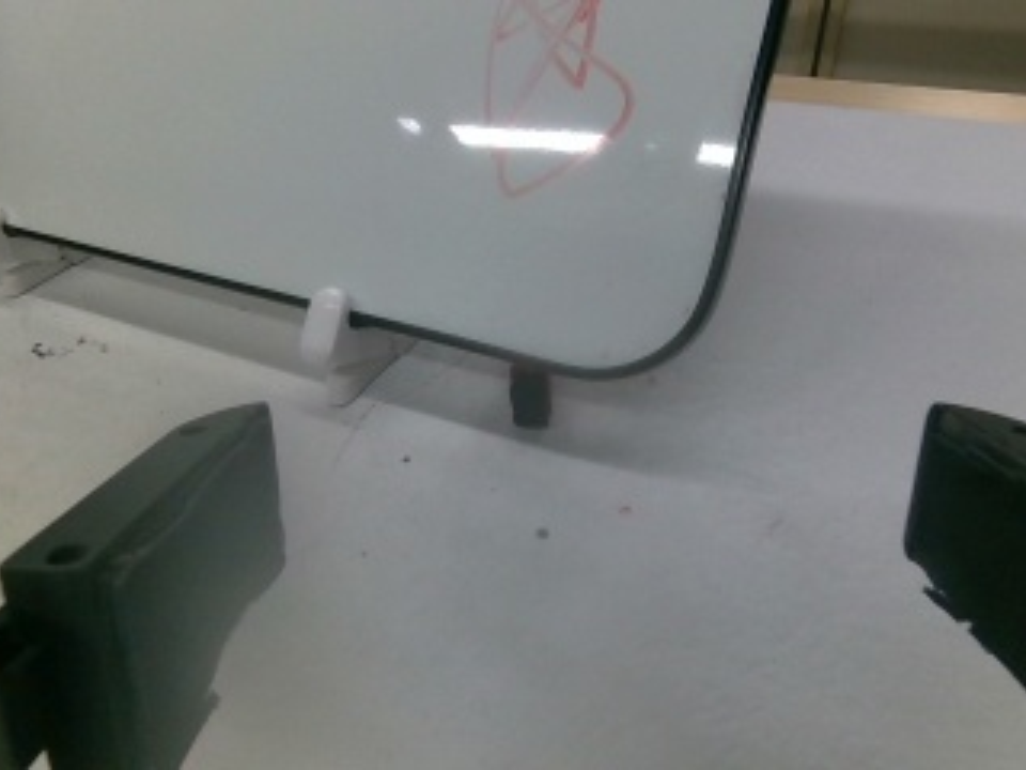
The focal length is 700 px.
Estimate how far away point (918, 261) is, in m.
0.245
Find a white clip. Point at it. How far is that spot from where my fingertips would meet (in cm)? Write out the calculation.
Where the fingertips would meet: at (583, 425), depth ≈ 11.2 cm
White clip: at (347, 351), depth ≈ 20.4 cm
Ahead = object depth − fingertip depth = 20.4 − 11.2 = 9.2 cm
Right of the fingertips ≈ -6.2 cm
Down from the fingertips ≈ -1.6 cm
Total distance = √(ahead² + right² + down²) = √(9.2² + (-6.2)² + (-1.6)²) = 11.2 cm
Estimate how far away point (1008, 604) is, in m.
0.078
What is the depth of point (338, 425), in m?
0.207
